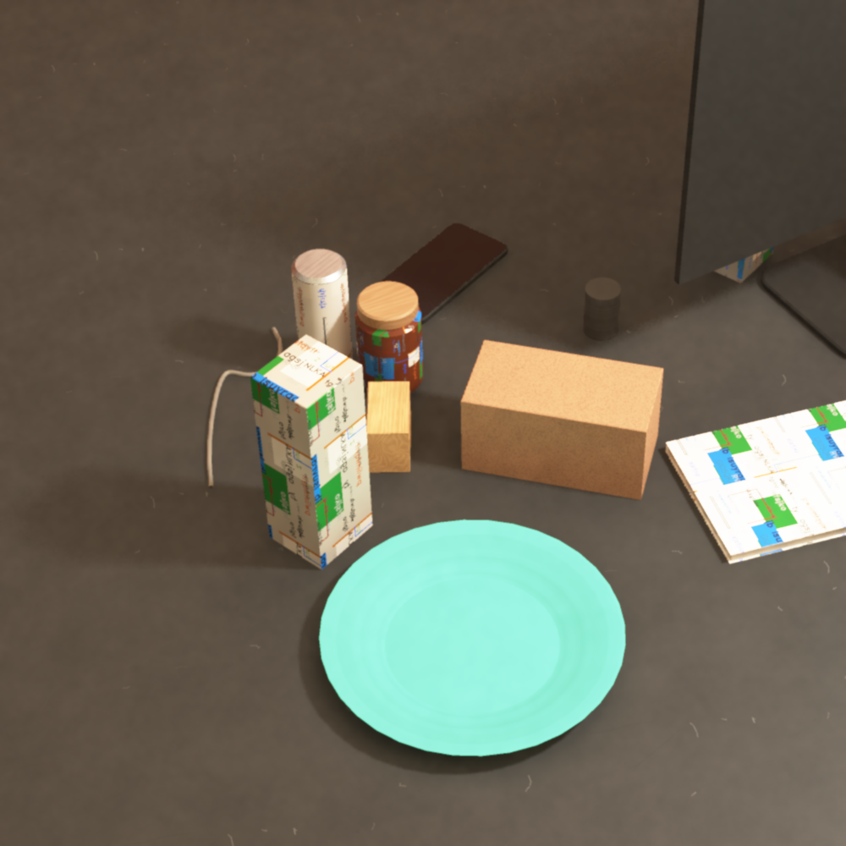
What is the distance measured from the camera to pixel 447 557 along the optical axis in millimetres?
1648

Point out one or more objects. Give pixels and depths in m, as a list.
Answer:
- phone (447, 266): 1.955 m

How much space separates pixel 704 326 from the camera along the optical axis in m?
1.89

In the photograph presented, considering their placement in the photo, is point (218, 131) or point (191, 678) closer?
point (191, 678)

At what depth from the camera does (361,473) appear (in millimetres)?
1636

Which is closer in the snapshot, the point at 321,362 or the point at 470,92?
the point at 321,362

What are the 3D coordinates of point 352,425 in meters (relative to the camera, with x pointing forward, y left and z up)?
(1.587, 0.061, -0.002)

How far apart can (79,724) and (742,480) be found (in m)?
0.64

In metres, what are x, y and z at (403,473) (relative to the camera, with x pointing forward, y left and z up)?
(1.742, 0.019, -0.048)

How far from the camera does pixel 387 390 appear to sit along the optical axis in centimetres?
174.9

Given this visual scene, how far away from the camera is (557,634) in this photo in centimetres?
158.8

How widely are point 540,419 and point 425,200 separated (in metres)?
0.47

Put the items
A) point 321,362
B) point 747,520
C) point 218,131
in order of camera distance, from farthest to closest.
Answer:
point 218,131 > point 747,520 > point 321,362

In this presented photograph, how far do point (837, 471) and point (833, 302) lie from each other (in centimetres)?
25.1

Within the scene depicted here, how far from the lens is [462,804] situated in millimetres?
1468

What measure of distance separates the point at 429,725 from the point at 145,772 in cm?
23.6

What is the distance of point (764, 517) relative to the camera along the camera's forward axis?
1672 mm

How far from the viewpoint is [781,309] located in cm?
190.3
